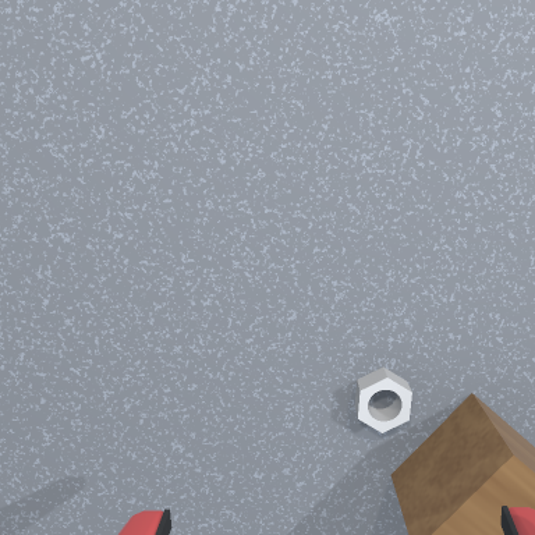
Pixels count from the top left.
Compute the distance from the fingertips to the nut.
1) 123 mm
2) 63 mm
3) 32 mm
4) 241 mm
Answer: 1
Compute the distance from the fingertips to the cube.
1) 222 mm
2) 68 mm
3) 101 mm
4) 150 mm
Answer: 3
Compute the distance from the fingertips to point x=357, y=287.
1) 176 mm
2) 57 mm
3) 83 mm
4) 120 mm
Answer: 4
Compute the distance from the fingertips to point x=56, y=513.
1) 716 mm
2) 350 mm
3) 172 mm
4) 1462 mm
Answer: 3
